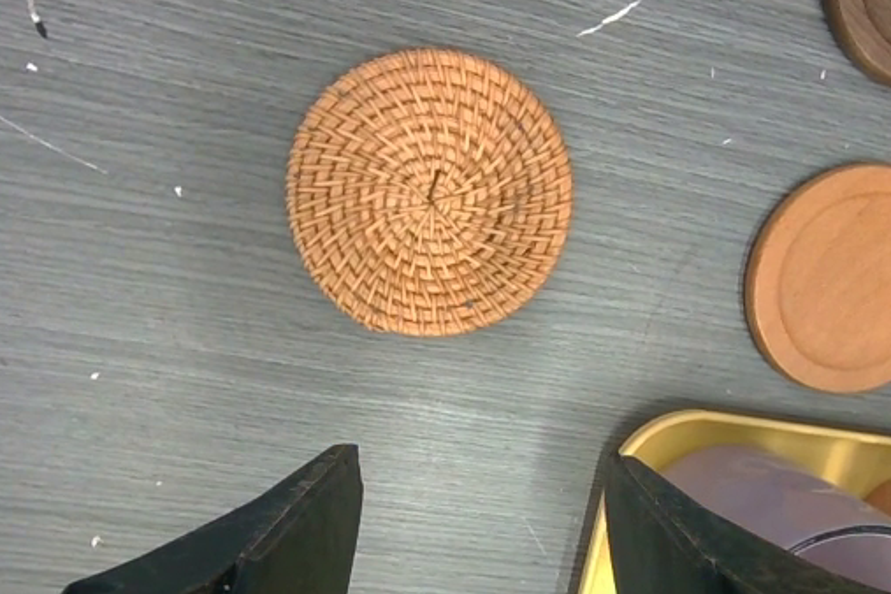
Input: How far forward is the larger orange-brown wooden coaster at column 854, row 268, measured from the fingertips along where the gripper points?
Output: 12.3 cm
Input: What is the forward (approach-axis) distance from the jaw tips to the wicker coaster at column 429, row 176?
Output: 12.4 cm
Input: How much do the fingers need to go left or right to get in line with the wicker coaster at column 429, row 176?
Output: left: 1.9 cm
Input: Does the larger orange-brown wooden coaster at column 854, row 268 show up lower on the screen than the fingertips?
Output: no
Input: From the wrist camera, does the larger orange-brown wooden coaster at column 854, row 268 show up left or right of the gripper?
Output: right
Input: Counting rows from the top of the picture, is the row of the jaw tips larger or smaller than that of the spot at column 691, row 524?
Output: smaller
